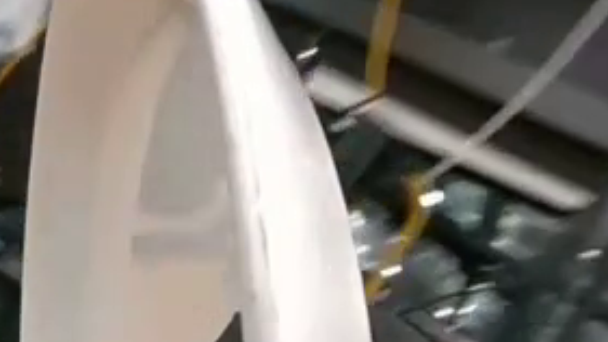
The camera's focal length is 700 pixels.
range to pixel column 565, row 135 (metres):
3.09
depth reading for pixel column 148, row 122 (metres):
0.20
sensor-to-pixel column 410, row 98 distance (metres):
3.29
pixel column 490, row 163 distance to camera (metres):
3.13
